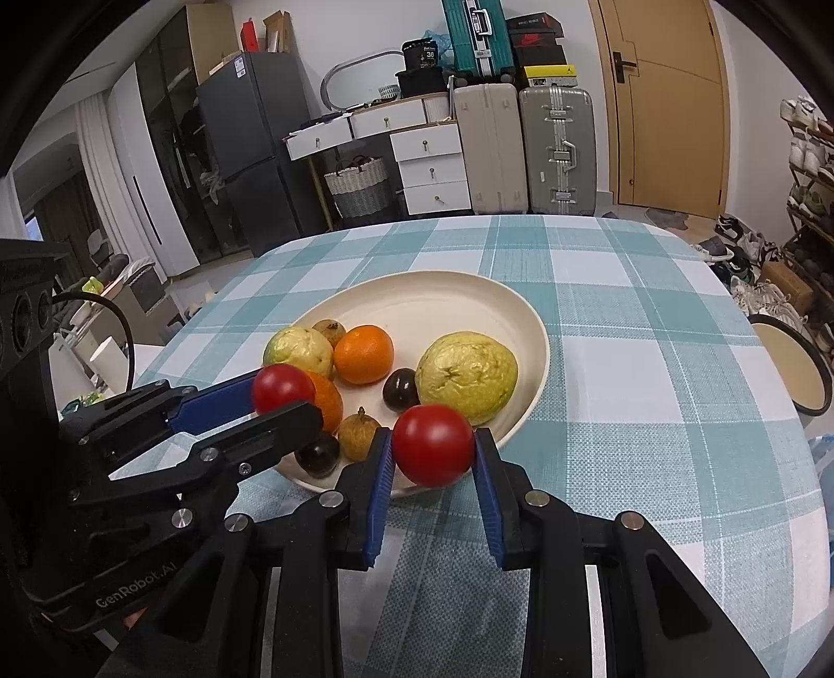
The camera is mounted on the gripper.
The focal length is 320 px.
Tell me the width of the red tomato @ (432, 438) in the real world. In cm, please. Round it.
3 centimetres.

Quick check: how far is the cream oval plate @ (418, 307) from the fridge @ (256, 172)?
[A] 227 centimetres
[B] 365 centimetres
A

